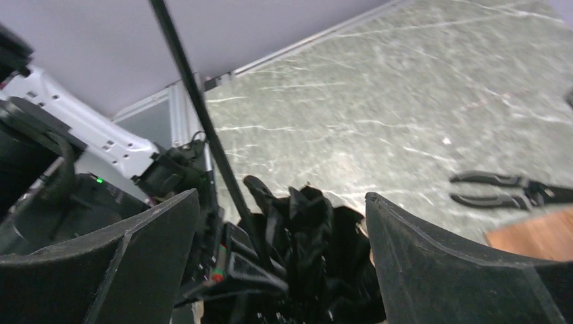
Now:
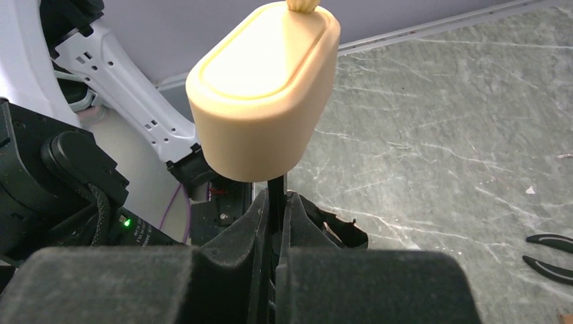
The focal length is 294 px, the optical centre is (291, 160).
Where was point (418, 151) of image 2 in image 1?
[353, 128]
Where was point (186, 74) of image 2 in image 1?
[139, 103]
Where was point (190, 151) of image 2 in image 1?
[151, 161]
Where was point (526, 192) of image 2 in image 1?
[443, 142]
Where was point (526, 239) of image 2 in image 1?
[450, 180]
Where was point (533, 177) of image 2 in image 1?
[446, 130]
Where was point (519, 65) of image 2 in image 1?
[421, 43]
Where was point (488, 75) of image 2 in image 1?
[398, 54]
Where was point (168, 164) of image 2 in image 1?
[134, 179]
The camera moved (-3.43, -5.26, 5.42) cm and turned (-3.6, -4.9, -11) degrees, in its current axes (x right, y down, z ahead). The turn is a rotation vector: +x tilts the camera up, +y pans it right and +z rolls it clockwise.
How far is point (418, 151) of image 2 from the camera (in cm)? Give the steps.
Same point in image 1: (353, 128)
Lens distortion: small
Without the rotation = (353, 128) rotated by (3.6, 4.9, 11) degrees = (387, 124)
Parallax in x = 387 - 418 = -31 px
Pixels from centre = 387 - 291 = 96 px
Depth = (focal length * move right - pixels from centre * move ahead) / parallax = (294 * (-3.43) - 96 * 5.42) / (-31) = (-1008.42 - 520.32) / (-31) = -1528.74 / (-31) = 49.3 cm
